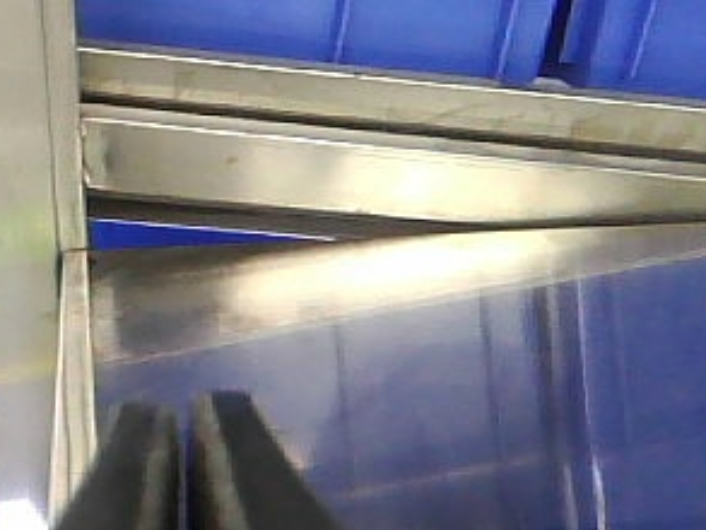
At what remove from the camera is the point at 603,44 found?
2.449 feet

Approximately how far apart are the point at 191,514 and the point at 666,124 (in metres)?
0.645

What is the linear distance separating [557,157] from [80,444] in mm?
348

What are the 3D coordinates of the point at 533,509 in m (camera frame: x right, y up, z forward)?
(0.061, -0.085, 0.437)

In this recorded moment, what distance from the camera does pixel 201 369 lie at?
1.680 feet

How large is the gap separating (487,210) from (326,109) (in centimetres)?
10.5

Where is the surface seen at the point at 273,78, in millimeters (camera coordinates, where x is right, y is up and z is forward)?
(-43, 104, 658)

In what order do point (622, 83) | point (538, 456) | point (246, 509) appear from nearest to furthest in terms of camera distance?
point (246, 509) < point (538, 456) < point (622, 83)

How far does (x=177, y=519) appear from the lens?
103mm

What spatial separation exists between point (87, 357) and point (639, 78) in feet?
1.352

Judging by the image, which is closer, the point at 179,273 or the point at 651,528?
the point at 651,528

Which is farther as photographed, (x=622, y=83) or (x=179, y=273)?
(x=622, y=83)

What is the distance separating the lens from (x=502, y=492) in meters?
0.445

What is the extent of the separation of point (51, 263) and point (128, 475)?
0.538 metres

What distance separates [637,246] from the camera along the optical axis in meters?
0.659

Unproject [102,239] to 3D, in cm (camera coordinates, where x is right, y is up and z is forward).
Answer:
(-13.5, 1.3, 63.5)

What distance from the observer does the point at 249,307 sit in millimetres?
568

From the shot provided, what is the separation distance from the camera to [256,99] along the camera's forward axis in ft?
2.175

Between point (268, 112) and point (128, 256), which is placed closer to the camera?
point (128, 256)

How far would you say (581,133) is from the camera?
712mm

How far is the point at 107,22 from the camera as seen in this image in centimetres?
66.2

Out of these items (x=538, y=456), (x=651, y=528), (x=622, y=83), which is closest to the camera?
(x=651, y=528)

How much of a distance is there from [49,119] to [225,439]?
51.0 cm
